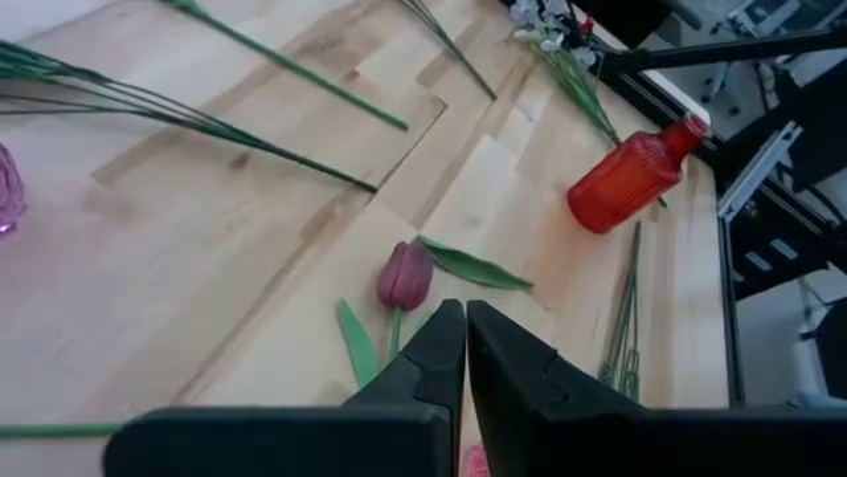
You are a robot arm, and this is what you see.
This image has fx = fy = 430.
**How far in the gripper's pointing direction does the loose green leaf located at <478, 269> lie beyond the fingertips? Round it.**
0.20m

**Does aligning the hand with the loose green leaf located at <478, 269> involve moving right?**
Yep

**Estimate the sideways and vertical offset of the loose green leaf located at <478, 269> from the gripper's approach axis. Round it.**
0.03m to the right, 0.08m down

